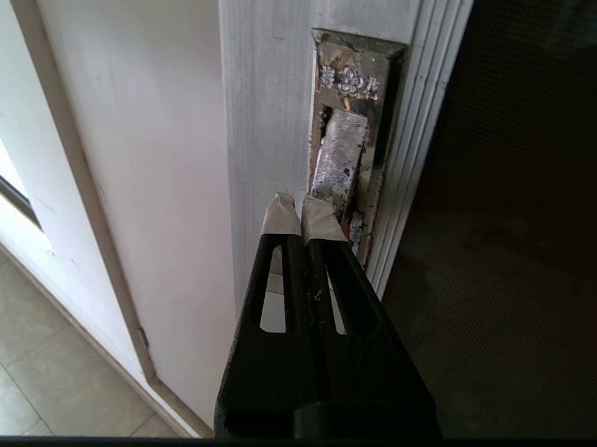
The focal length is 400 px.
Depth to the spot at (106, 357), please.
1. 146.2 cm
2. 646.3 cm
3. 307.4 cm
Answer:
1
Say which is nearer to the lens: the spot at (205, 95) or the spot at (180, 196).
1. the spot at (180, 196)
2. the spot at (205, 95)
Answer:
2
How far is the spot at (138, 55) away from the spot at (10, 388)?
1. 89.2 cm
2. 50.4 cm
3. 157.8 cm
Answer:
3
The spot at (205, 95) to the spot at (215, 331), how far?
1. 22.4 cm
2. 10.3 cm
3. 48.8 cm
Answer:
3
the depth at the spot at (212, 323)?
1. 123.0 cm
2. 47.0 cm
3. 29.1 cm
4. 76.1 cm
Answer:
4
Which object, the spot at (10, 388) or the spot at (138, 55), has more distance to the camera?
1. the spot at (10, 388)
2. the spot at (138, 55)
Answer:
1
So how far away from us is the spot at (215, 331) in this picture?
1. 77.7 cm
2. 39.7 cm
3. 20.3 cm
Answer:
1
